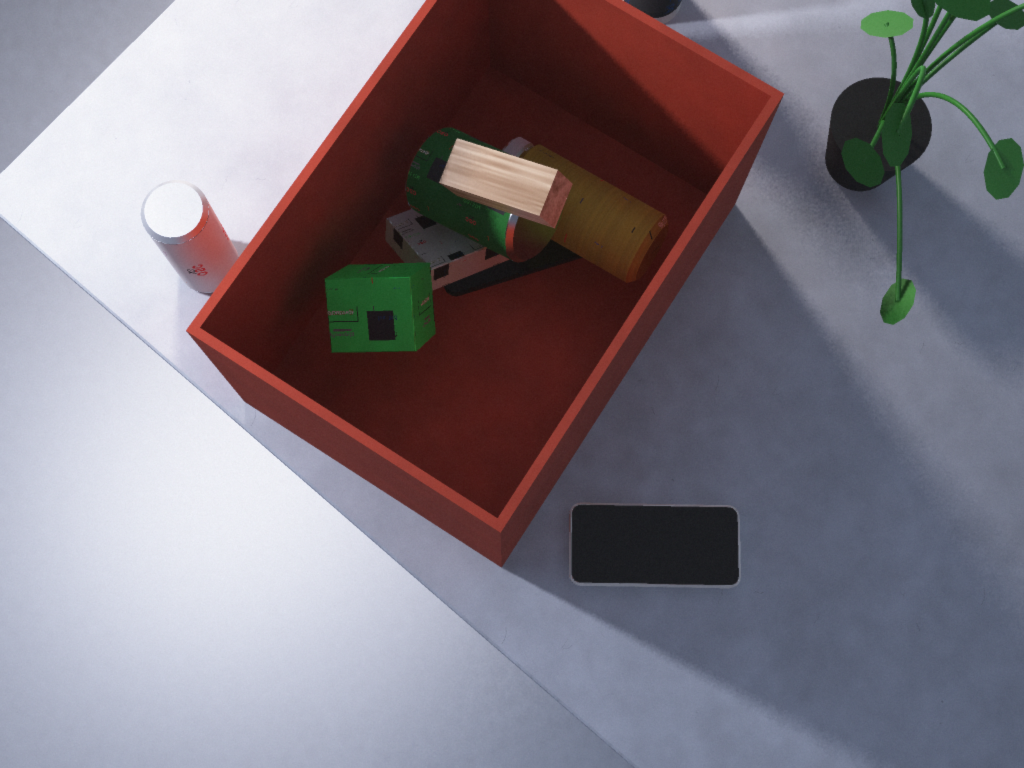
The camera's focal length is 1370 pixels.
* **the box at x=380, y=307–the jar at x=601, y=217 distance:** 19.5 centimetres
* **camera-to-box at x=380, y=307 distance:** 105.9 centimetres
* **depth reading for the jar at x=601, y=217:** 110.7 centimetres
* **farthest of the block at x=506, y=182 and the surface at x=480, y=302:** the surface at x=480, y=302
